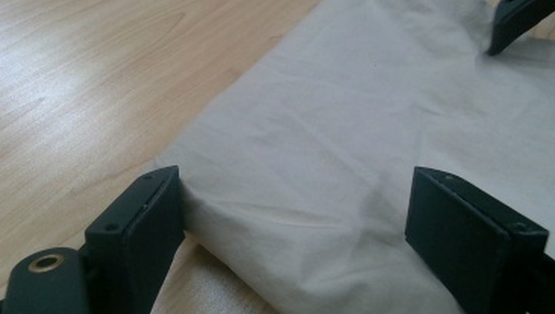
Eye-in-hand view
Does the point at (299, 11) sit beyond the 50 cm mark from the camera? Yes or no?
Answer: No
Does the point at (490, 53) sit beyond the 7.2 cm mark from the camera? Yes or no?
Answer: Yes
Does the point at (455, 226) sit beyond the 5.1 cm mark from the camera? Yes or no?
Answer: Yes
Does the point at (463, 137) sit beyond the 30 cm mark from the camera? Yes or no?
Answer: No
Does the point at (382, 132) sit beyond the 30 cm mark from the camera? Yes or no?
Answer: No
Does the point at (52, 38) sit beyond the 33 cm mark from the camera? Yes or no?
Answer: No
